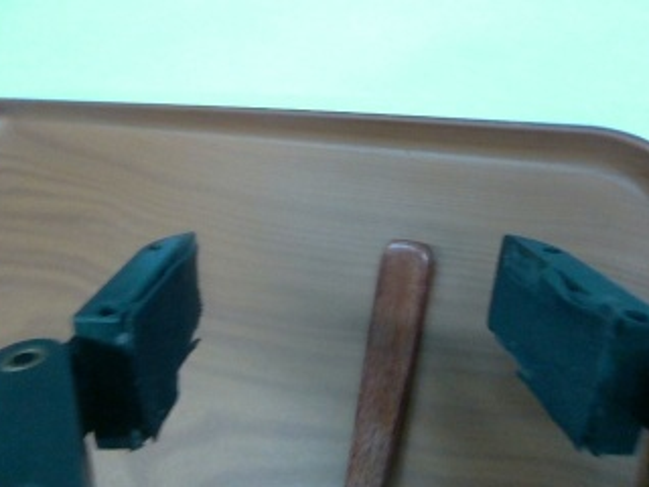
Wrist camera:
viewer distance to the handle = 5.5 inches
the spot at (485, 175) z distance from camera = 6.0 inches
